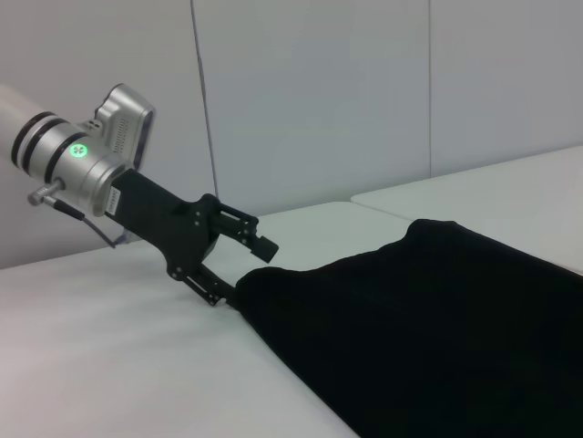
Q: Would pixel <164, 185> be farther from the viewpoint than pixel <489, 270>? Return a boolean.
A: True
Q: Straight-line distance, pixel <182, 86> to the grey panelled wall @ <319, 100>? I need it in cm.
A: 21.2 cm.
